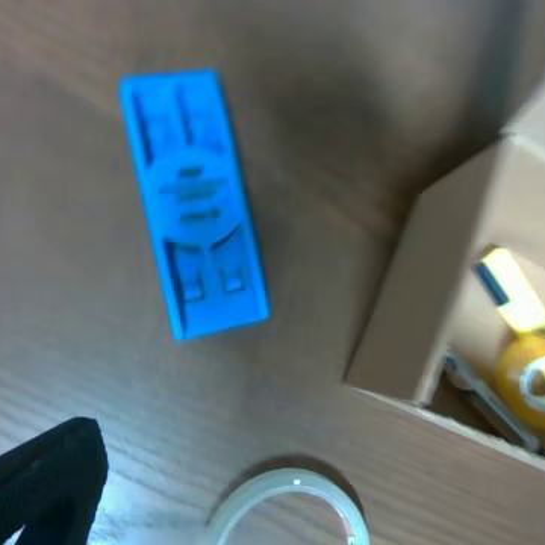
### In this image, is the yellow tape dispenser less than 52 centimetres from the tips of the fingers? Return a boolean.
true

